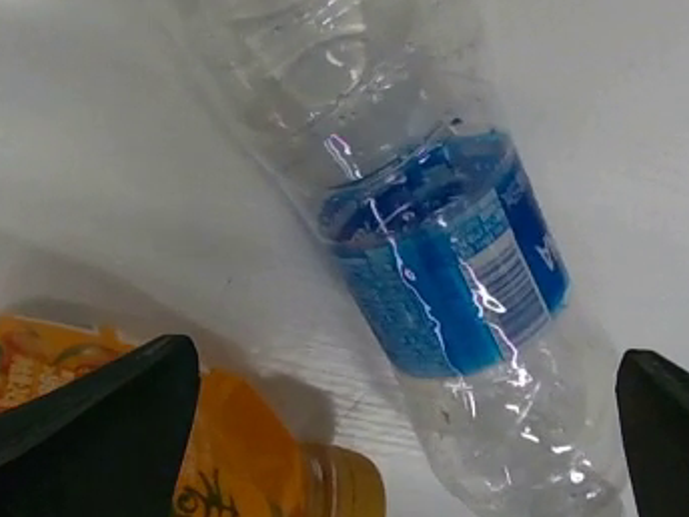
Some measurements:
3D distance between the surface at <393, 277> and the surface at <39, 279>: 9 cm
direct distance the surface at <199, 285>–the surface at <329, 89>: 7 cm
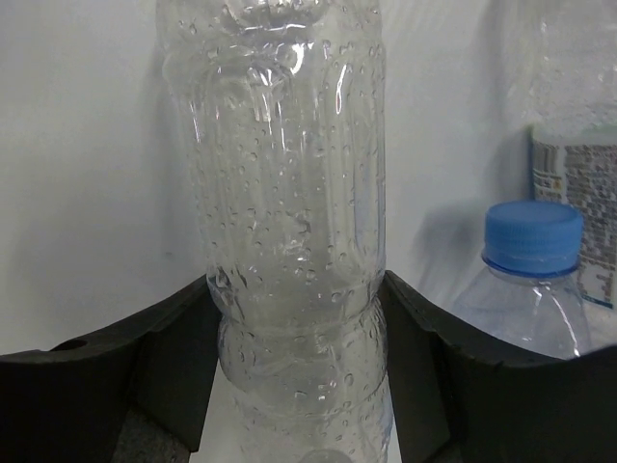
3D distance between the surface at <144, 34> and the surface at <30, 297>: 11 cm
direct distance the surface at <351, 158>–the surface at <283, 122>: 2 cm
